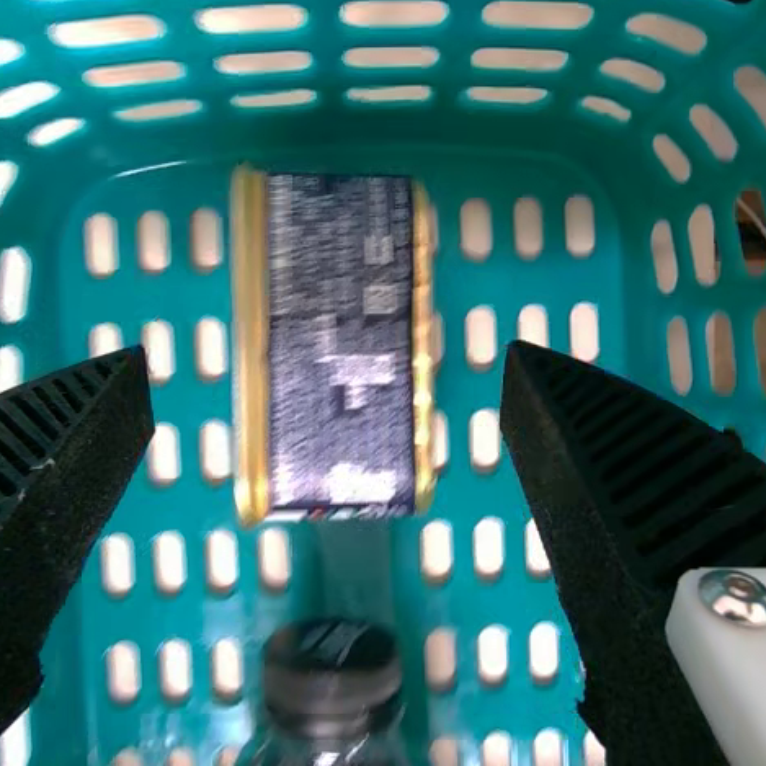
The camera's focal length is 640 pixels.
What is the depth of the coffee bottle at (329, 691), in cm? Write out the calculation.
Physical span ≈ 4.5 cm
Opposite edges: (262, 691), (400, 691)
Span in the image = 400 - 262 = 138 px
Depth = focal length * physical span / span in the image = 640 * 4.5 / 138 = 20.9 cm
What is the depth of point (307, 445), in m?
0.175
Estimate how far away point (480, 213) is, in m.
0.225
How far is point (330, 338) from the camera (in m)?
0.174
